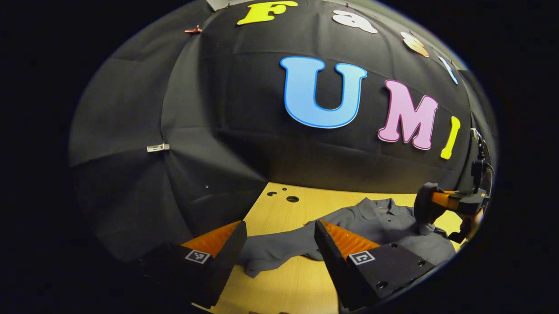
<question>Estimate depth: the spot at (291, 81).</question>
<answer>Around 18.4 inches.</answer>
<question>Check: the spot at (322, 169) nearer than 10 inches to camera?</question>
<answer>nope</answer>
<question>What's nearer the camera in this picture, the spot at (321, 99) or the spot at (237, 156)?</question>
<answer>The closer one is the spot at (321, 99).</answer>
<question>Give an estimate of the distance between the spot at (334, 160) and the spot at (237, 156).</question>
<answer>Close to 17.3 inches.</answer>
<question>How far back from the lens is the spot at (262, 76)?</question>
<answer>It's about 18.8 inches away.</answer>
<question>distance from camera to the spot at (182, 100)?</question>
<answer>It's about 18.7 inches away.</answer>
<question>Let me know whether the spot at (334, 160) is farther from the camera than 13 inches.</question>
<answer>yep</answer>
